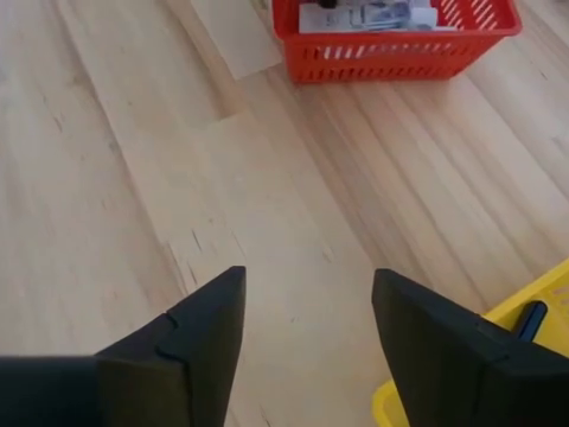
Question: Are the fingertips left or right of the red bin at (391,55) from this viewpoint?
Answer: left

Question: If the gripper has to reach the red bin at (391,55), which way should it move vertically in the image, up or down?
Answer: up

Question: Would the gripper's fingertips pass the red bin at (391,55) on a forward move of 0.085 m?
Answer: no

